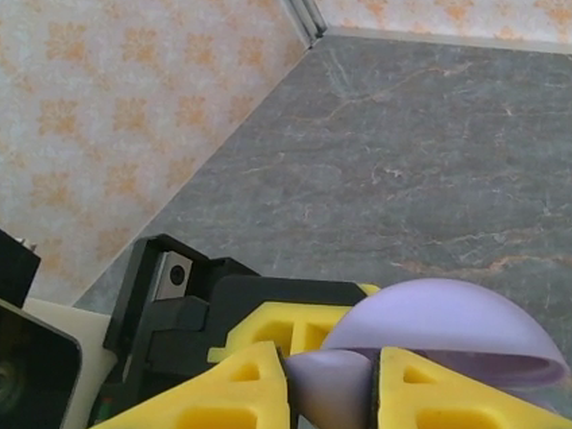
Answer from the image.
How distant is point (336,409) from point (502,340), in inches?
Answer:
1.3 in
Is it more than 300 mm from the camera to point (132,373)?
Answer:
nope
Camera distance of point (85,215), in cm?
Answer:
75.3 cm
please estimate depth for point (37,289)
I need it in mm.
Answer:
741 mm
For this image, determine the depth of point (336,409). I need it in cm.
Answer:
9.0 cm
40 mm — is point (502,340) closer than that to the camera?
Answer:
nope
